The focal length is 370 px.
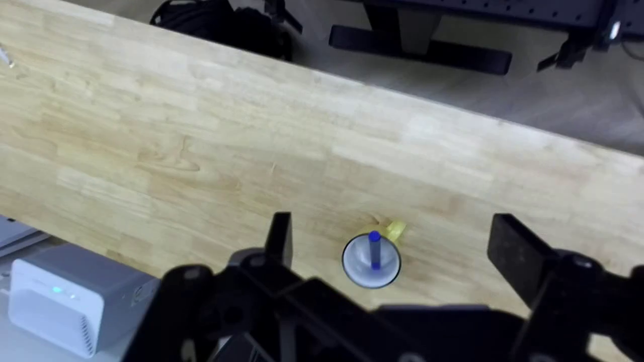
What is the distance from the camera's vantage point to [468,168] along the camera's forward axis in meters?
0.632

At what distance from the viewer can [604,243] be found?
603 mm

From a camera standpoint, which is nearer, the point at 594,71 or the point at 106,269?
the point at 106,269

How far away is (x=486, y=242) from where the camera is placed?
2.112ft

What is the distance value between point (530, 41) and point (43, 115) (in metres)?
1.486

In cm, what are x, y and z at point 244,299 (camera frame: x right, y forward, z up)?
(-2.4, 11.3, -3.6)

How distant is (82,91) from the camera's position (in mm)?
775

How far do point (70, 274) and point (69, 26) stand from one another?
755mm

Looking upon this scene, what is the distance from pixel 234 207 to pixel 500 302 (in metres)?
0.524

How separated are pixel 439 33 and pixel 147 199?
1167mm

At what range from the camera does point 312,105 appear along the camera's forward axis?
67.5 centimetres

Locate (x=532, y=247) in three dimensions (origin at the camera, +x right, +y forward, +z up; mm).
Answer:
(72, 128, -22)

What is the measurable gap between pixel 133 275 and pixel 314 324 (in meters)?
1.310

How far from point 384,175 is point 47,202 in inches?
29.80

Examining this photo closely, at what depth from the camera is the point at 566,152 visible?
0.595m

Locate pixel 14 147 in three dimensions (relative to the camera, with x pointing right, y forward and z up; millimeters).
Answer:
(-697, 834, 80)

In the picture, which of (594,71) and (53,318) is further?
(594,71)

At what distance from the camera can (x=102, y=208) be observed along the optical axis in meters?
0.807

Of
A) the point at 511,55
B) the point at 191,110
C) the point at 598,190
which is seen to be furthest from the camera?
the point at 511,55

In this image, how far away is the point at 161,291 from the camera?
0.329 ft

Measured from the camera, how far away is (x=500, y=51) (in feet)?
4.197

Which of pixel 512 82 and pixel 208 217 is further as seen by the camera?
pixel 512 82

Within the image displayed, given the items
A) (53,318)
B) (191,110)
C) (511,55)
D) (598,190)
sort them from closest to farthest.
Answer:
(598,190) → (191,110) → (53,318) → (511,55)
